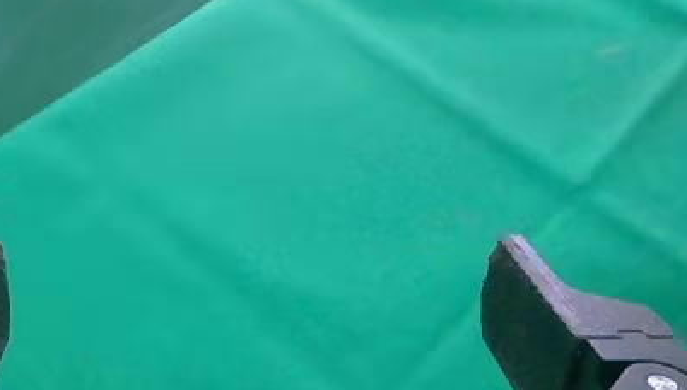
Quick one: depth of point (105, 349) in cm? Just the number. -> 44.3
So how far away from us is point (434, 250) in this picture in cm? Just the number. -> 55.6
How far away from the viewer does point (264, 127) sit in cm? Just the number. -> 56.0
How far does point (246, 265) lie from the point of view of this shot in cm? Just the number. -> 50.1
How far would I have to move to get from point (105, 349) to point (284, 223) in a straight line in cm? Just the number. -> 15.5
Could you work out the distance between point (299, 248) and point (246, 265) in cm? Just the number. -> 4.1
